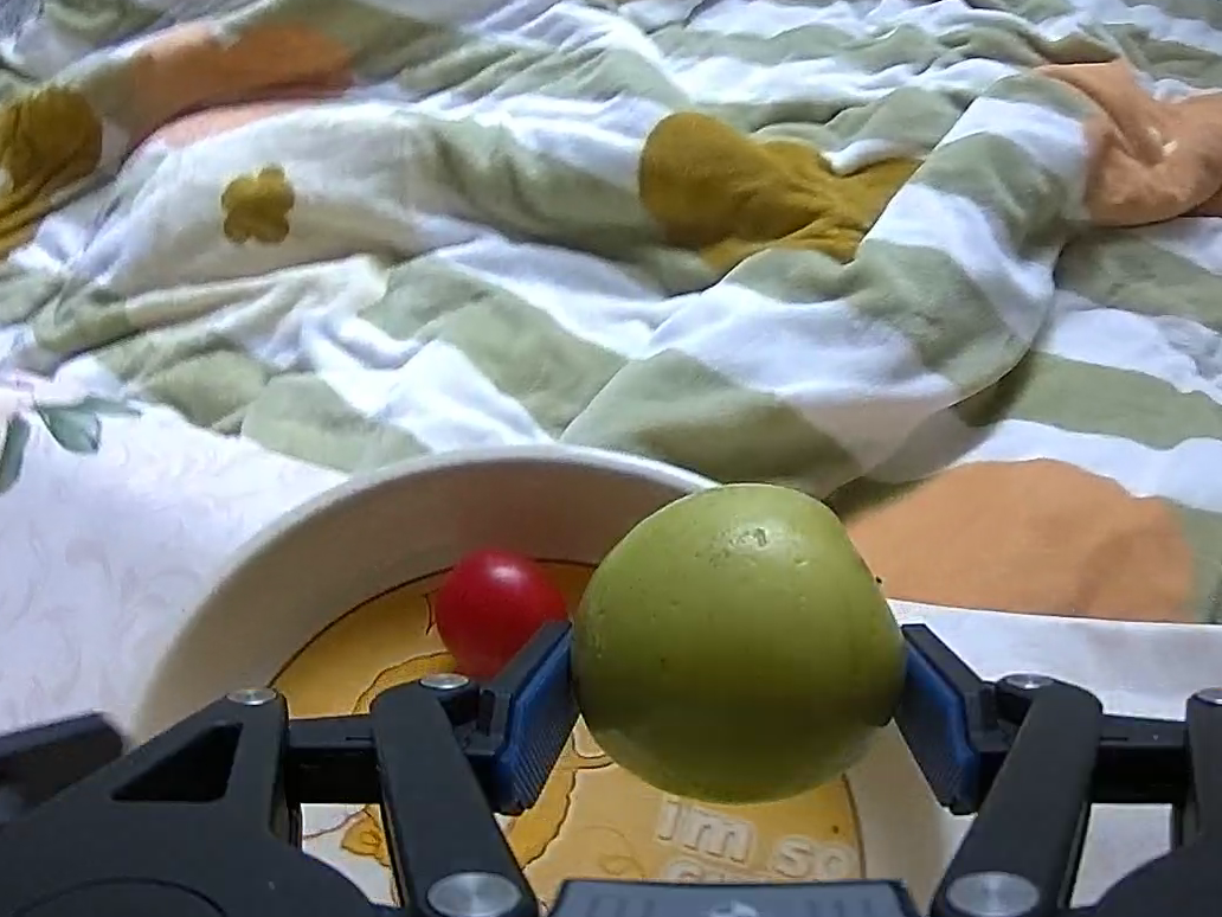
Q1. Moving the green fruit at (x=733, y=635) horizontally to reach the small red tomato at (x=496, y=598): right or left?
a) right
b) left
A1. b

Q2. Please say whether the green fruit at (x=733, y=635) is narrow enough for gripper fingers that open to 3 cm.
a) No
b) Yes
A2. a

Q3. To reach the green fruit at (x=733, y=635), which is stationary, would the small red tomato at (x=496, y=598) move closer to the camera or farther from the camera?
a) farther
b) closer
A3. b

